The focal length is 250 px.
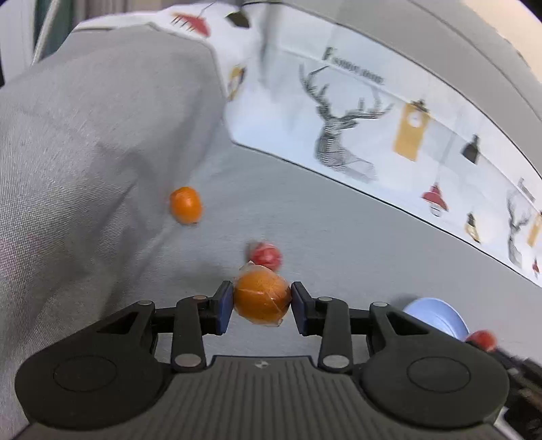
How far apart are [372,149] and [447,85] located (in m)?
0.240

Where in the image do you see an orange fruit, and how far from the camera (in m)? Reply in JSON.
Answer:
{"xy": [261, 293], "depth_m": 0.140}

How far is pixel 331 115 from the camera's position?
0.425 metres

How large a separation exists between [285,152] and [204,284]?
252 mm

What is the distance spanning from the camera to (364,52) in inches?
14.15

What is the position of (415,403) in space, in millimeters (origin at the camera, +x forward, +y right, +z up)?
(39, 35, -40)

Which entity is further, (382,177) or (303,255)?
(382,177)

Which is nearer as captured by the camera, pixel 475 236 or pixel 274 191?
pixel 274 191

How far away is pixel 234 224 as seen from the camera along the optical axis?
29.8 centimetres

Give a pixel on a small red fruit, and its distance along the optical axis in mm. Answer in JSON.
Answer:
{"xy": [267, 256], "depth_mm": 257}

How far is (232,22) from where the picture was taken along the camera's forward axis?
337 mm

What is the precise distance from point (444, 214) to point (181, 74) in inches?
20.59

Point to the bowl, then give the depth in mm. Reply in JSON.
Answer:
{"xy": [437, 316], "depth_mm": 280}

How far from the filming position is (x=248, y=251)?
0.283 meters

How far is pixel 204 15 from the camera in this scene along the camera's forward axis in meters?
0.283

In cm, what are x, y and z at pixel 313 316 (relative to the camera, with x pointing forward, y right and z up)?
(10.1, 2.1, -3.8)

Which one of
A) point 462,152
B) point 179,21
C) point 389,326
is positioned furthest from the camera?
point 462,152

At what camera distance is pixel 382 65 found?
14.46 inches

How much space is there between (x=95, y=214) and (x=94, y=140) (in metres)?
0.052

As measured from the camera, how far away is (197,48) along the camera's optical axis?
22.7cm
